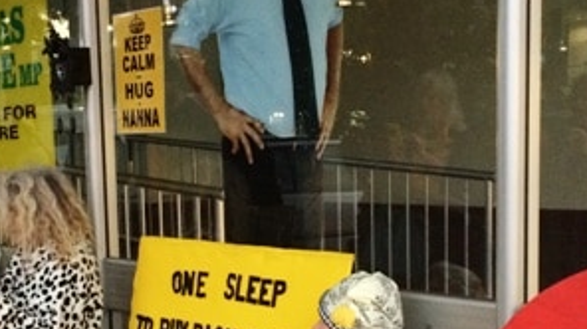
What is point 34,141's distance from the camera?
387 centimetres

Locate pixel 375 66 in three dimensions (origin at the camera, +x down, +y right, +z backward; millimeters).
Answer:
(-662, 552, -5664)

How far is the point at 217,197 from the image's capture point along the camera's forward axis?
3.68 m

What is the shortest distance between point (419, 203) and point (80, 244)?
3372mm

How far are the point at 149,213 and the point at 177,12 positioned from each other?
964mm

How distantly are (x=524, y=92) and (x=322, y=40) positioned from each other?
1.27 meters

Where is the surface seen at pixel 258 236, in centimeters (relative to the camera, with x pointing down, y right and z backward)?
(29, -14, -334)

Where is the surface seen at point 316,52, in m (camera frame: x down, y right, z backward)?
(-0.44, 0.09, -3.26)

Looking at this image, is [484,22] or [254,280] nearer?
[254,280]

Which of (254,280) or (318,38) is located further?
(318,38)

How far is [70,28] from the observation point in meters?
3.71

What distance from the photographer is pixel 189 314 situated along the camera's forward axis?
9.21 feet

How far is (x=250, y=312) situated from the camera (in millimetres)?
2612

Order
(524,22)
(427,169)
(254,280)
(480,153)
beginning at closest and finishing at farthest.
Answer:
(524,22) < (254,280) < (480,153) < (427,169)

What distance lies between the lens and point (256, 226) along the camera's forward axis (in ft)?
11.1

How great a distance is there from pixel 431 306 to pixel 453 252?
2.29m

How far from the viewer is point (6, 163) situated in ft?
13.3

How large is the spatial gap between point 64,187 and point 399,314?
5.07 ft

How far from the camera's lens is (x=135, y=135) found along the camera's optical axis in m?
3.60

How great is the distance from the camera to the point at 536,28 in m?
2.16

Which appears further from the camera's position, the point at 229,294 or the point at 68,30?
the point at 68,30

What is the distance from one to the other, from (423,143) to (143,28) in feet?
10.8

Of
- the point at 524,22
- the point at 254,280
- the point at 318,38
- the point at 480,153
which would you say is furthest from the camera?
the point at 480,153
